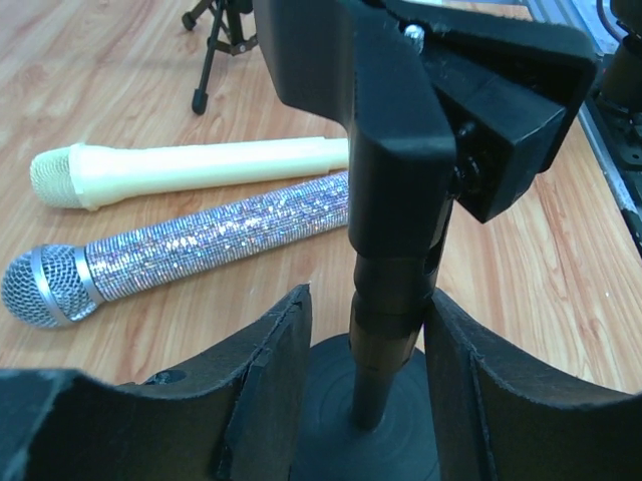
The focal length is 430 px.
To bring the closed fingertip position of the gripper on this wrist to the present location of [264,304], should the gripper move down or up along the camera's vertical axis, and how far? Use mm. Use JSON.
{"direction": "down", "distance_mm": 24}

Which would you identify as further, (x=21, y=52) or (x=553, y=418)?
(x=21, y=52)

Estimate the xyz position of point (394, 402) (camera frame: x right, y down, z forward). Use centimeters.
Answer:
(4.2, 9.1, 23.9)

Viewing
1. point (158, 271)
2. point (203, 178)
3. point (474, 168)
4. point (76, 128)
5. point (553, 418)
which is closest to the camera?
point (553, 418)

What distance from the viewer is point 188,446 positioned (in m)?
0.055

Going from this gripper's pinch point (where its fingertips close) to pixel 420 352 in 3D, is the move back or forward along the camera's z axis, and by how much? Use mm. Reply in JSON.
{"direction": "forward", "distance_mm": 113}

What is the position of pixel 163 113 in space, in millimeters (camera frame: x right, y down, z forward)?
(-149, -121, 431)

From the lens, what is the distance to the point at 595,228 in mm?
332

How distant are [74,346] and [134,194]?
0.387ft

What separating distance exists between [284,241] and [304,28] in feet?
0.744

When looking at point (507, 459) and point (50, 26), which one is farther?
point (50, 26)

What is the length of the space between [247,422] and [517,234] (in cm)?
31.1

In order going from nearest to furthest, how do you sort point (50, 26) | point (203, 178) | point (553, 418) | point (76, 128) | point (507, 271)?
point (553, 418) → point (507, 271) → point (203, 178) → point (76, 128) → point (50, 26)

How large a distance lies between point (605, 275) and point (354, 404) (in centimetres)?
22.6

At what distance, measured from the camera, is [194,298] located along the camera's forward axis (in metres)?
0.304

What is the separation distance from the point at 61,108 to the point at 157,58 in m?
0.114

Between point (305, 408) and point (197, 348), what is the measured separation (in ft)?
0.276

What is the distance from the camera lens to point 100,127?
41.9 cm

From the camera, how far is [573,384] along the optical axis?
0.224ft

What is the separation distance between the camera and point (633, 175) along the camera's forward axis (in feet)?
1.203

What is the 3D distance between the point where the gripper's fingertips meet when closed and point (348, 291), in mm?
156

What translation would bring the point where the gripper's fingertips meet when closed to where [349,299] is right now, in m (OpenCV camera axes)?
(0.005, 0.022, 0.152)

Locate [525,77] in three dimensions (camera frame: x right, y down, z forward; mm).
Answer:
(39, -31, 78)

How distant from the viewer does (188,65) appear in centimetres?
48.3

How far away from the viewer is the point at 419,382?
24.8cm

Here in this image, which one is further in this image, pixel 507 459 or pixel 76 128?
pixel 76 128

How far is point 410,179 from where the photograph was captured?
0.197 ft
